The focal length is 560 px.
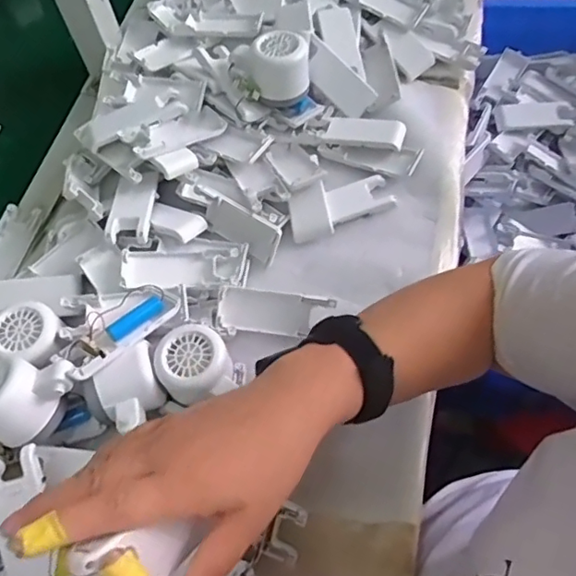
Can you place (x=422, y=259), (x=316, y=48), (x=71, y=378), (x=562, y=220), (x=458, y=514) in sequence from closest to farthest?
(x=71, y=378) < (x=458, y=514) < (x=422, y=259) < (x=316, y=48) < (x=562, y=220)

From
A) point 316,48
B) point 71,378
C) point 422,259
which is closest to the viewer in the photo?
point 71,378

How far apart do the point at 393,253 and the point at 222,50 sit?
288 mm

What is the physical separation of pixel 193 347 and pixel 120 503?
0.188 meters

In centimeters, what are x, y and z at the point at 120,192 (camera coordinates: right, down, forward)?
(-16.3, -9.3, 54.1)

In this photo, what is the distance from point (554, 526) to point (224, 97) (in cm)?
47.3

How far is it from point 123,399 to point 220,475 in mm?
174

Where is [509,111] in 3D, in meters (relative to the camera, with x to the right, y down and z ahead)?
(0.298, -0.238, 0.751)

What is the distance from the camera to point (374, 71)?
23.88 inches

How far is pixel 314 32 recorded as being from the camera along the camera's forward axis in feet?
1.961

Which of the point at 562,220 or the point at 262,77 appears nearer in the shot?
the point at 262,77

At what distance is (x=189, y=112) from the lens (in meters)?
0.565

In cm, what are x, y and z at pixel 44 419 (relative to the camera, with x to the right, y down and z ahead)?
(-18.6, 10.1, 42.6)

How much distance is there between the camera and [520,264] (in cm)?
36.8

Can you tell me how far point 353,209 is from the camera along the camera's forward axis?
546 millimetres

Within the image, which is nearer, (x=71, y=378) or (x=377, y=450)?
(x=71, y=378)

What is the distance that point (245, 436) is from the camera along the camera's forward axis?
30.1 cm

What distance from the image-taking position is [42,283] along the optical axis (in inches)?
20.12

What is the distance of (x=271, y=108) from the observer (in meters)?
0.572

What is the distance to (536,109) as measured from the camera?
75.1 centimetres

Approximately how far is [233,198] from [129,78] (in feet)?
0.583

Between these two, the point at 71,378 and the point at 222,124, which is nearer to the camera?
the point at 71,378

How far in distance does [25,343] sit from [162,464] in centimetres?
23.4
